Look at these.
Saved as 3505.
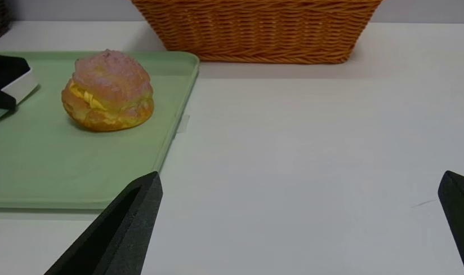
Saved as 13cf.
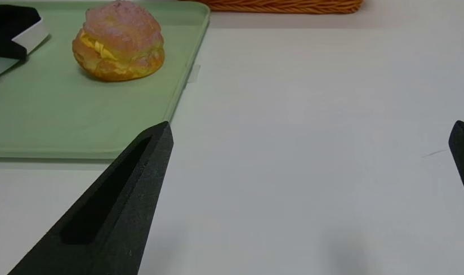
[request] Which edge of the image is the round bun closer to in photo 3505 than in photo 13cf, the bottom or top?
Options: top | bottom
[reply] bottom
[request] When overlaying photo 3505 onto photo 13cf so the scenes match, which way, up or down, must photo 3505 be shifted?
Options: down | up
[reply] up
